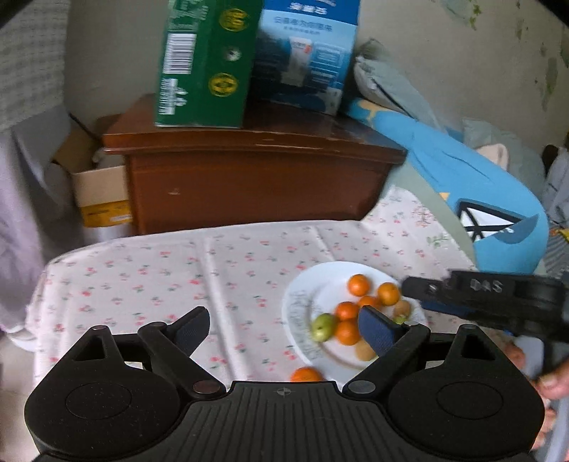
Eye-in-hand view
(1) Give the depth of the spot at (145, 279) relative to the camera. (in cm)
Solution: Approximately 31.2 centimetres.
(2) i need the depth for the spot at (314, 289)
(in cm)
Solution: Approximately 35.0 centimetres.
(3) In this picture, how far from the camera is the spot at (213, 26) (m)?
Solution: Approximately 0.219 metres.
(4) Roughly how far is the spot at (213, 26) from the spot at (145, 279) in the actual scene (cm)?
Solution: Approximately 32.6 centimetres.
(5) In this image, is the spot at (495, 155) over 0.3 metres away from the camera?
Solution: Yes.
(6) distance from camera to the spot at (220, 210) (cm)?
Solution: Approximately 40.4 centimetres.
